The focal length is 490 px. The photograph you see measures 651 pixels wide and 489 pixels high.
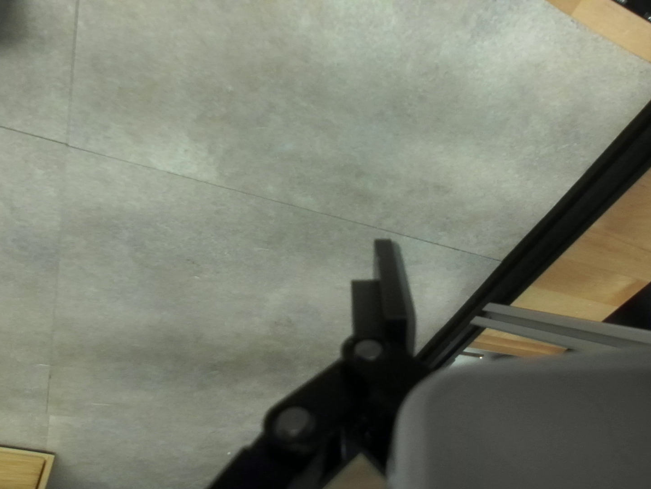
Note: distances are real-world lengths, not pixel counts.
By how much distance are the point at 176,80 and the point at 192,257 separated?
13.0cm

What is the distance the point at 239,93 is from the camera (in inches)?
10.37

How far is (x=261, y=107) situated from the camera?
270 millimetres

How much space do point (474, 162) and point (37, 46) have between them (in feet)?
0.80

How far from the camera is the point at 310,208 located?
0.32 meters

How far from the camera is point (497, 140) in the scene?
295 millimetres

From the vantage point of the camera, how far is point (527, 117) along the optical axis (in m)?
0.28

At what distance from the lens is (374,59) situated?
0.26m

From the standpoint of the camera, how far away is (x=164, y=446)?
1.776 ft

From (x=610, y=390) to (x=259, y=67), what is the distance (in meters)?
0.23

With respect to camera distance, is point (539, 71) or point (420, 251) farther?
point (420, 251)

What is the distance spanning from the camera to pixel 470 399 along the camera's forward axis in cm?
7.5

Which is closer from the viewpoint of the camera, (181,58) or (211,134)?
(181,58)

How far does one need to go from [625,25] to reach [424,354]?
306 mm

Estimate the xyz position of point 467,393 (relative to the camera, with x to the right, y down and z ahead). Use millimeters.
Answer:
(23, 24, 76)

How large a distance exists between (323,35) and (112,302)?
0.818 ft

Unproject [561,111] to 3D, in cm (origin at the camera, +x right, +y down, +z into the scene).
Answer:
(14.1, -7.9, 28.4)

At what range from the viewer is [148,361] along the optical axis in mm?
429

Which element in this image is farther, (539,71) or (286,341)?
(286,341)

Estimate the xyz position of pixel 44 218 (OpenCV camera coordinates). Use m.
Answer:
(-0.173, -0.016, 0.313)

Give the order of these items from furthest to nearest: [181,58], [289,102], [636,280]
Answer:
[636,280] → [289,102] → [181,58]

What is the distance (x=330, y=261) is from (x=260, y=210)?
0.228ft

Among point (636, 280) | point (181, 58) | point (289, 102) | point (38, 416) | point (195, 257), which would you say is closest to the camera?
point (181, 58)
